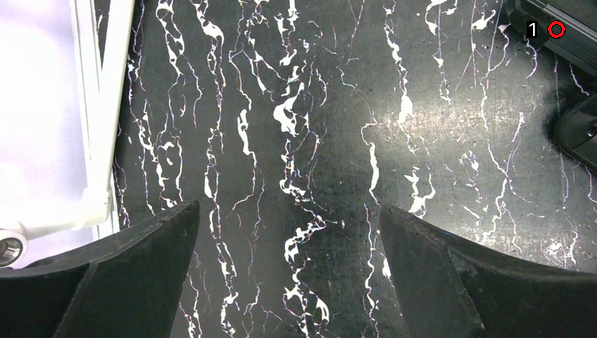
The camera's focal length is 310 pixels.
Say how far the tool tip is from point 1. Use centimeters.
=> 25.3
